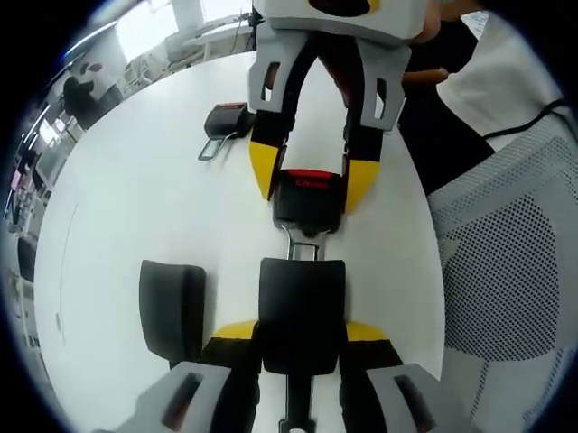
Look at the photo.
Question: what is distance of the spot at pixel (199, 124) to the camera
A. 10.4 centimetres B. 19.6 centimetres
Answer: B

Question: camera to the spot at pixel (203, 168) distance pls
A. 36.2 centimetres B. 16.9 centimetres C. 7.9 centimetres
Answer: B

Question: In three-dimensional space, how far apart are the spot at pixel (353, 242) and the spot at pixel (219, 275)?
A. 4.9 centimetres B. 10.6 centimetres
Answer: B

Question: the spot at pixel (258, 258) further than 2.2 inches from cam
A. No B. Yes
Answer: B

